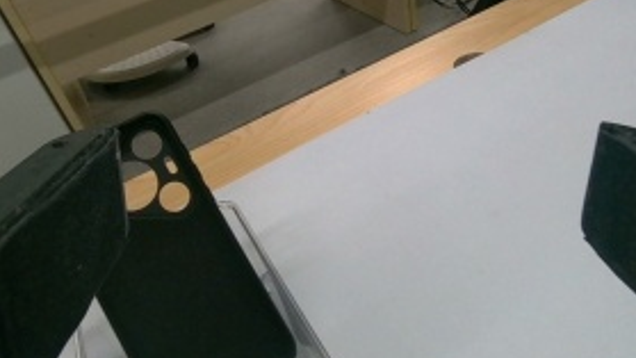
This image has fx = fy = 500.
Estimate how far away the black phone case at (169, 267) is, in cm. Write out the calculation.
True size: about 7.8 cm
Endpoints: (103, 306), (232, 232)
Size in pixels = sqrt((232 - 103)^2 + (306 - 232)^2) = 149 px
Distance = focal length * true size / size in pixels = 500 * 7.8 / 149 = 26.2 cm
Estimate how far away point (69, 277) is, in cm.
7.3
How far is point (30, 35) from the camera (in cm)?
125.3
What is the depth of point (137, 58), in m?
1.87
